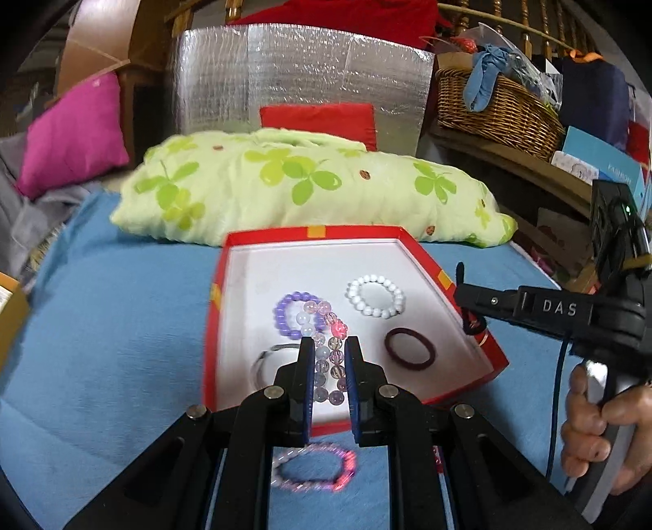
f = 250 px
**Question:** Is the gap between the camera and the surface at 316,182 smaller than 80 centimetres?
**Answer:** yes

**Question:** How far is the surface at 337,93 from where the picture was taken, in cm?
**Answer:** 73.5

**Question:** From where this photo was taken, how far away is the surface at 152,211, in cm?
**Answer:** 28.6

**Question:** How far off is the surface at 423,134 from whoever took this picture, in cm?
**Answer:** 86.9

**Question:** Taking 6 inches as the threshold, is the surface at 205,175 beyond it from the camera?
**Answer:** yes

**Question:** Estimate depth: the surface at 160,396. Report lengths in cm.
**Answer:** 16.1

